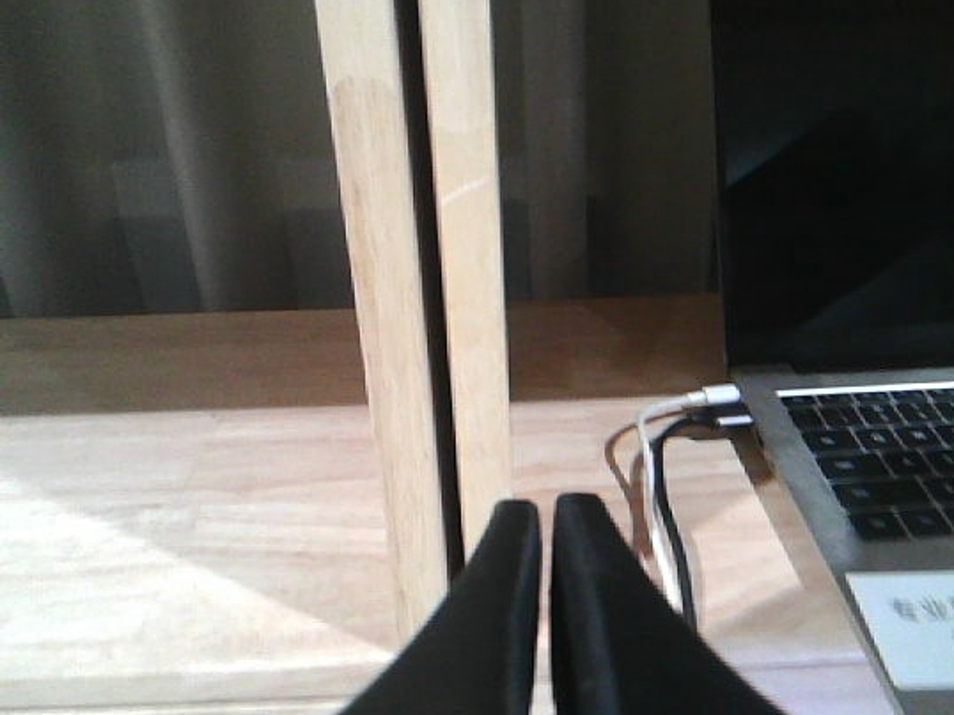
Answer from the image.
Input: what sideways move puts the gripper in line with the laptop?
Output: My estimate is 8 in right.
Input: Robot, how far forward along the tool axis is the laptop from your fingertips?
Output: The laptop is 15 in ahead.
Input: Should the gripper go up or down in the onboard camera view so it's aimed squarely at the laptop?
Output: I'd say up.
